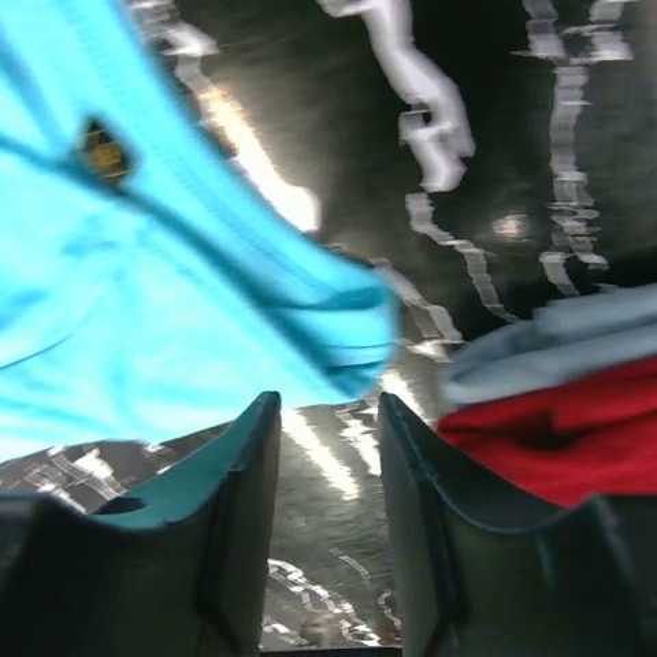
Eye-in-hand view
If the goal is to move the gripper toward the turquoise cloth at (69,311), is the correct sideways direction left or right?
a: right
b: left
b
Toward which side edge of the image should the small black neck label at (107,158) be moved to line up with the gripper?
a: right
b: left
a
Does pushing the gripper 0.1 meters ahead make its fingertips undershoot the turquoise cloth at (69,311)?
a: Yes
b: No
b
